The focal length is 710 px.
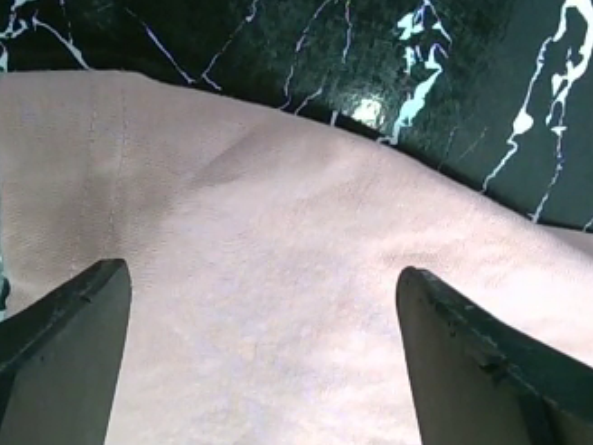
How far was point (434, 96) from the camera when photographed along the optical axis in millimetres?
196

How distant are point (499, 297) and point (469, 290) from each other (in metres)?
0.013

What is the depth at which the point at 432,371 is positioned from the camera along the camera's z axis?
125 mm

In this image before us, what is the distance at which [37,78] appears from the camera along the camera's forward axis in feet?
0.493

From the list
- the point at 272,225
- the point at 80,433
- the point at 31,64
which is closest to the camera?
the point at 80,433

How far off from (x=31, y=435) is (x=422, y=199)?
130mm

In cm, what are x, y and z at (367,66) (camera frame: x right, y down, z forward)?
(1.9, -4.1, 18.4)

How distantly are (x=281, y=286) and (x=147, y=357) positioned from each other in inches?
1.65

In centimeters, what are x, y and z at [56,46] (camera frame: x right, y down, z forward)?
(-5.3, -3.9, 15.2)

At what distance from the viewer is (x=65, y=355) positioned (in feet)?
0.348

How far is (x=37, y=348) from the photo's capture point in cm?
9.5

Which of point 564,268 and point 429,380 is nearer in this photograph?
point 429,380

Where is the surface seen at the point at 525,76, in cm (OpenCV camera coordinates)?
(6.6, -4.3, 20.5)

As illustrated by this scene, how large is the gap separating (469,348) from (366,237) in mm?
102

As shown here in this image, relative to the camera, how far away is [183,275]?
7.12 inches

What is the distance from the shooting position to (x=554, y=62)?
0.207 m

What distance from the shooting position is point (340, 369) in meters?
0.228

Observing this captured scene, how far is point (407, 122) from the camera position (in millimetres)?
197

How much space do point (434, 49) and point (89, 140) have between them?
0.316 ft

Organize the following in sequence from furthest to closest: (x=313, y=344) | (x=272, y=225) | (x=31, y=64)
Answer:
(x=313, y=344) → (x=272, y=225) → (x=31, y=64)

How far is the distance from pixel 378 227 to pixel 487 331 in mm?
94

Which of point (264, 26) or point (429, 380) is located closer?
point (429, 380)

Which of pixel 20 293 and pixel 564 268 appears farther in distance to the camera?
pixel 564 268
